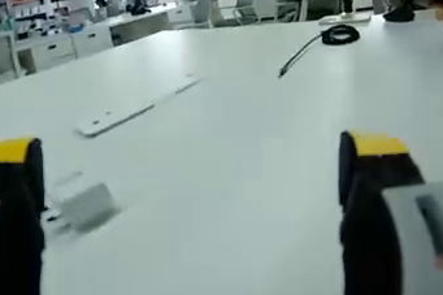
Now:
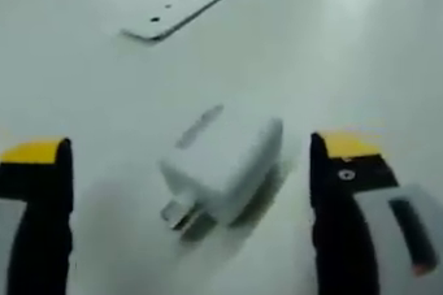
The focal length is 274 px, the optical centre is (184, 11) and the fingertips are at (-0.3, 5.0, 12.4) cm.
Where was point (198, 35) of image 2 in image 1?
[127, 136]
